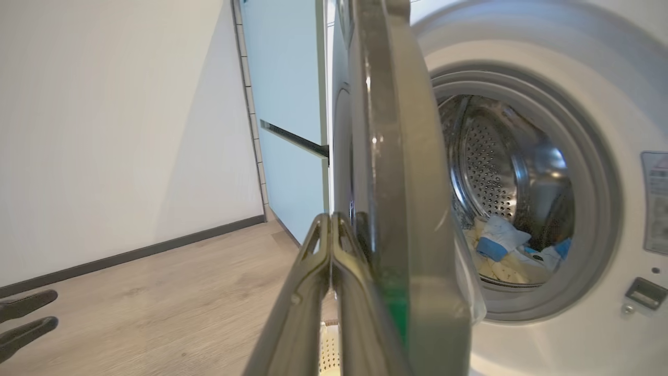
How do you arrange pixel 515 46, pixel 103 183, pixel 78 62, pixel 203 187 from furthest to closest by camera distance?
pixel 203 187 > pixel 103 183 > pixel 78 62 > pixel 515 46

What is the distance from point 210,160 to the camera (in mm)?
1042

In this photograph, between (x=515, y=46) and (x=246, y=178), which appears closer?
(x=515, y=46)

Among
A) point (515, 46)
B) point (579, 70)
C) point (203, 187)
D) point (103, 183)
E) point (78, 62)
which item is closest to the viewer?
point (579, 70)

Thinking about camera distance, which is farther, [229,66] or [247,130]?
[247,130]

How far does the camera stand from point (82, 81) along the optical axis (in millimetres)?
763

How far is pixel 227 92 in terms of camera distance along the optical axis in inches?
38.94

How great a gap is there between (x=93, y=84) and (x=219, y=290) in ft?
2.576

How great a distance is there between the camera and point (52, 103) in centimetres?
75.0

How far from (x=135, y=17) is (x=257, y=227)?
919 millimetres

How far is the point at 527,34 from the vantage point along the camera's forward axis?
7.85 inches

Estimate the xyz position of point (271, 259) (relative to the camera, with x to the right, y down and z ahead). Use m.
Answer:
(-0.246, 0.292, 1.033)

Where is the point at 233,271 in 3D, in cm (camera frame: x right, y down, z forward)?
(-38.1, 32.3, 97.6)

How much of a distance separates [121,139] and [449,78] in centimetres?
103.2

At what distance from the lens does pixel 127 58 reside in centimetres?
79.5

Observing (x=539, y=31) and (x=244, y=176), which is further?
(x=244, y=176)

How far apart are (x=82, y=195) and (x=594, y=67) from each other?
4.147 ft

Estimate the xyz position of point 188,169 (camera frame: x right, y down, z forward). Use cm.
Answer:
(-57.1, -6.9, 100.5)

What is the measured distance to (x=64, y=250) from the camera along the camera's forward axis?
34.91 inches

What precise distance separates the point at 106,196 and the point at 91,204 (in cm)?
5.5

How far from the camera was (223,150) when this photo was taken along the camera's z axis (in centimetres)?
106.3

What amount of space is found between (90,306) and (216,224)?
502 millimetres

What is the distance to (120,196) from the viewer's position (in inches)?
36.15
